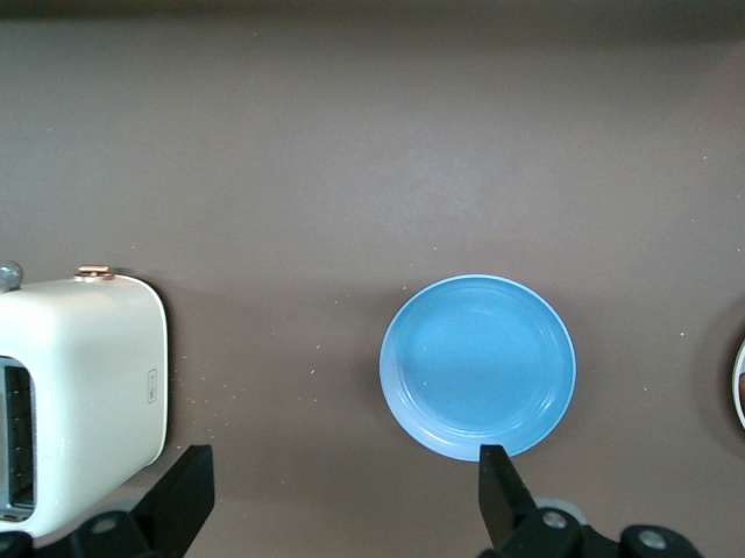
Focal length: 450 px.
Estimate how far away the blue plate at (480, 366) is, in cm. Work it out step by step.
Actual size ≈ 19.7 cm
Edge pixels: (382, 382), (573, 351)
Size in pixels = √((573 - 382)² + (382 - 351)²) = 193 px
Distance from the camera = focal length · actual size / size in pixels = 450 · 19.7 / 193 = 45.9 cm
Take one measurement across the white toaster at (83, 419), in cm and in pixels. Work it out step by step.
Actual size ≈ 24.3 cm
Edge pixels: (83, 266), (83, 509)
Size in pixels = 509 - 266 = 243 px
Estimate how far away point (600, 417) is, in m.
0.475
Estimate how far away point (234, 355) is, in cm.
52.6
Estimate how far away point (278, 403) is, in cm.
52.5
